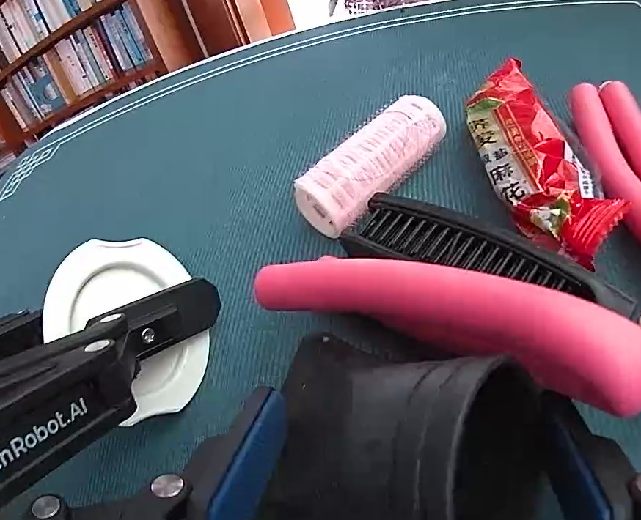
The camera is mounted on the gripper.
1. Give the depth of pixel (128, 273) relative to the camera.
14.6 centimetres
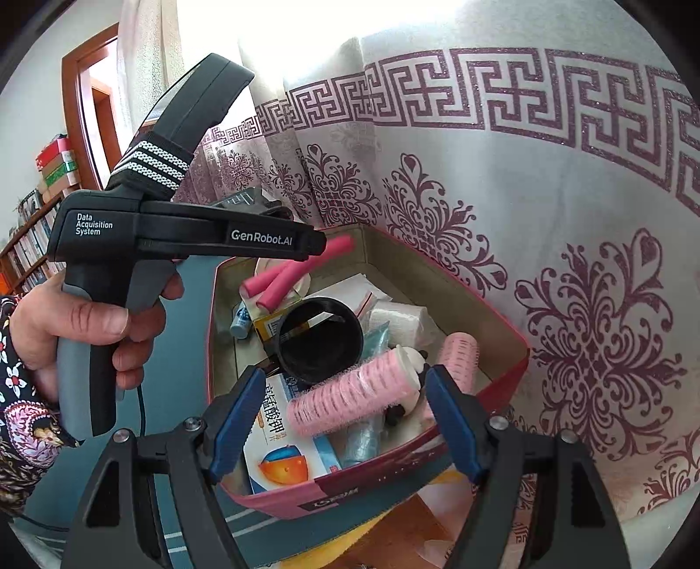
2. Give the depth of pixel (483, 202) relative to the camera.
13.9 centimetres
